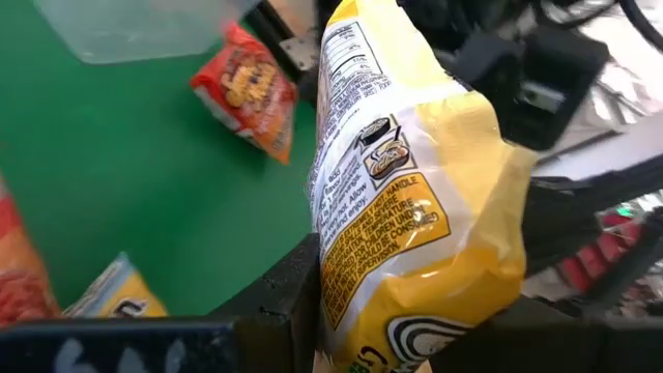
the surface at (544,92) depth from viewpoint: 0.18 m
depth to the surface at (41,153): 0.21 m
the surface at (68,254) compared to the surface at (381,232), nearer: the surface at (381,232)
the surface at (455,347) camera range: 0.07 m
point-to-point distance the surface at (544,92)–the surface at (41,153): 0.30 m
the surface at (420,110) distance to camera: 0.07 m
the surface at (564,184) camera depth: 0.47 m
